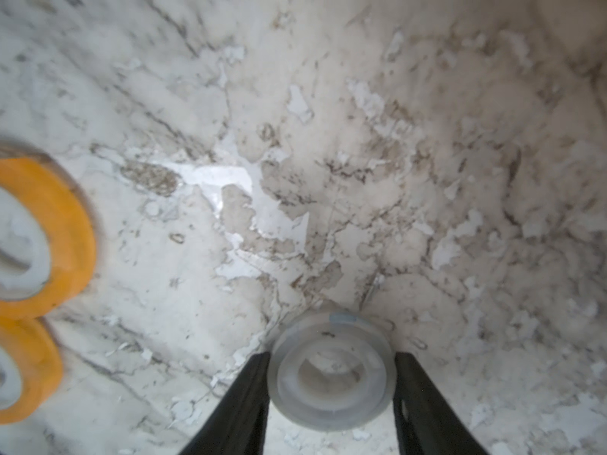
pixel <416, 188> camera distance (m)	0.077
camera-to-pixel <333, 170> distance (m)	0.079
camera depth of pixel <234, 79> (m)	0.074
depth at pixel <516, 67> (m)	0.065
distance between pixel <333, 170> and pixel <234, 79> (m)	0.037
